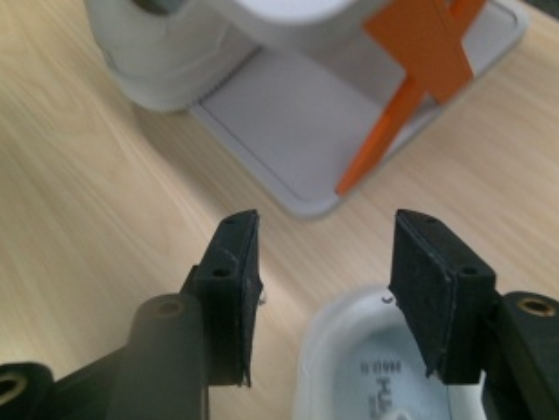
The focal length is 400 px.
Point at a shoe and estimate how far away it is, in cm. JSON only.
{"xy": [173, 48], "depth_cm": 26.3}
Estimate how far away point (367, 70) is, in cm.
31.2
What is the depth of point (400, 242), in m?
0.096
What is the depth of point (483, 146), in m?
0.289
